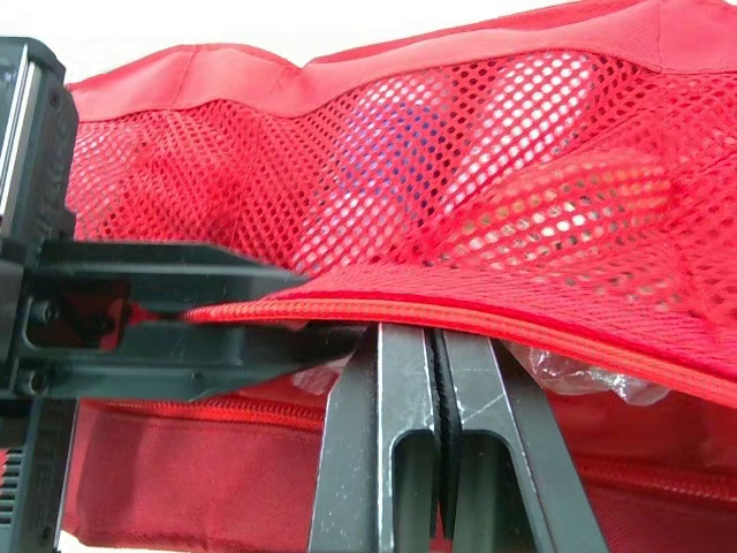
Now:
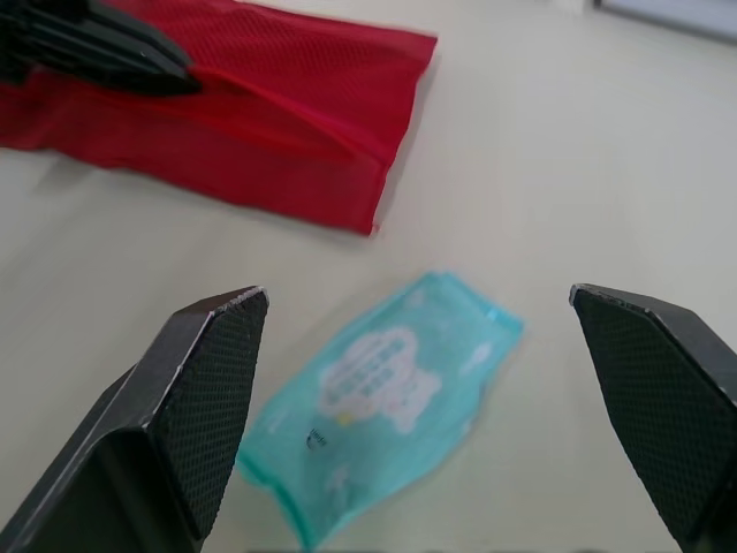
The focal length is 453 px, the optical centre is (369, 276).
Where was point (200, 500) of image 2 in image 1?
on the gripper
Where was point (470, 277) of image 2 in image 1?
out of view
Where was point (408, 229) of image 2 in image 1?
out of view
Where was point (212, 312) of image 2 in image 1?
on the gripper
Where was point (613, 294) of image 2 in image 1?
on the gripper
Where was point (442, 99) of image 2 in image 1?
out of view
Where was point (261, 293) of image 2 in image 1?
on the gripper
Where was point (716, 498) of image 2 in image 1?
on the gripper
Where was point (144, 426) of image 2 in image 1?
on the gripper
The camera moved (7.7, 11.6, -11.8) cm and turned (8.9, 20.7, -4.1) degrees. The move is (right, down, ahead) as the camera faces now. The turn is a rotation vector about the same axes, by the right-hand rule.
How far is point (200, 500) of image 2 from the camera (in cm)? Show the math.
Match in image 1: it moves with the camera, so can't triangulate
Depth by eye ≈ 6.6 cm
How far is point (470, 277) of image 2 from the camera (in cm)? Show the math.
Match in image 1: out of view, so can't triangulate
Depth by eye ≈ 19.0 cm
